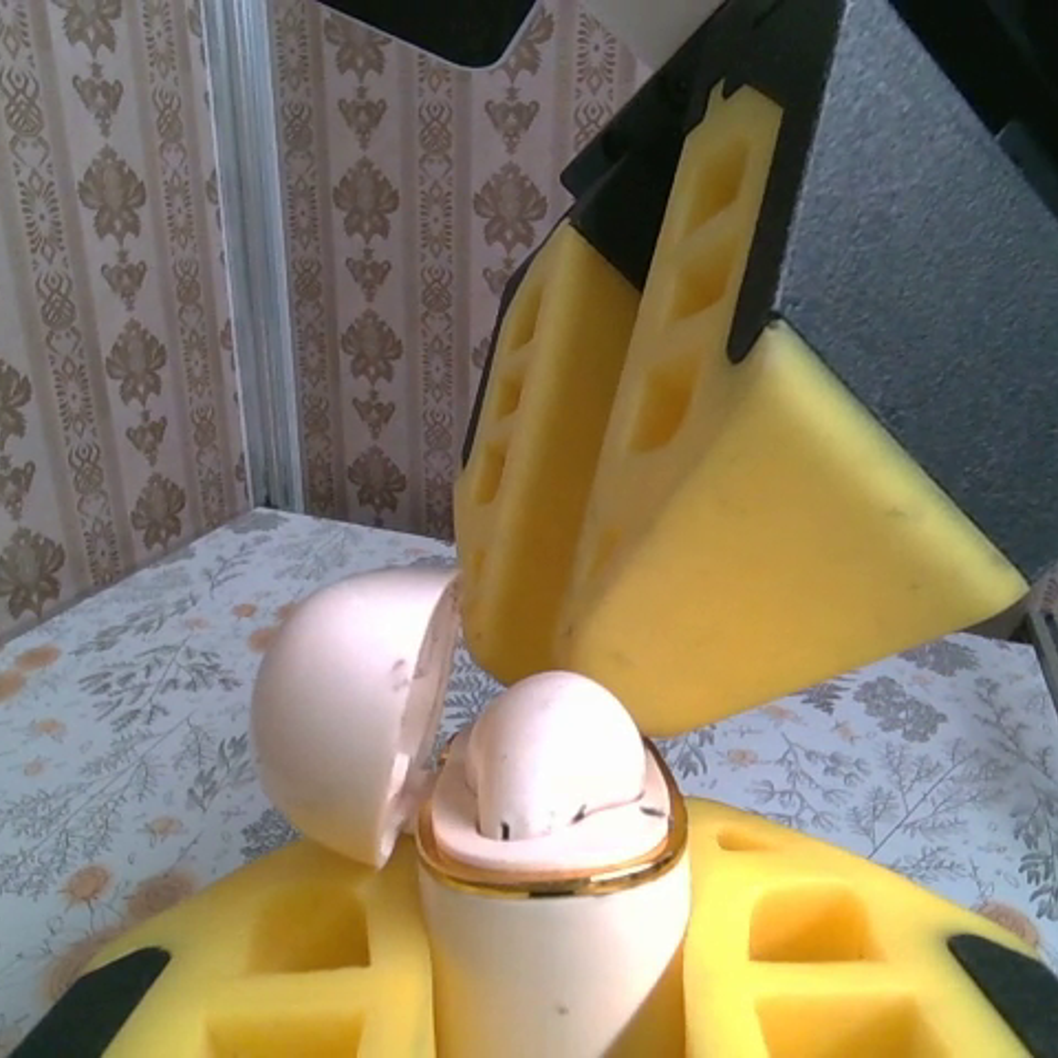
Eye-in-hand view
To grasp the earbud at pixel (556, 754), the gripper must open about 1.4 centimeters.
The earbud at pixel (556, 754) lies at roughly 6.6 centimeters from the camera.
